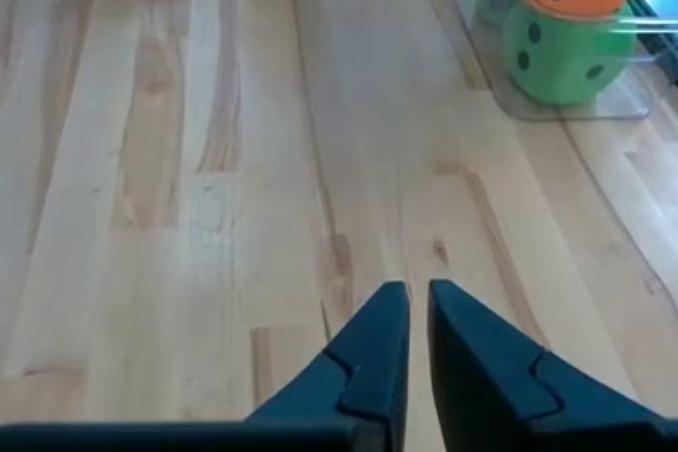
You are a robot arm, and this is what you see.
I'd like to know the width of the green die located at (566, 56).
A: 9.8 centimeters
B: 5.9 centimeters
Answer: A
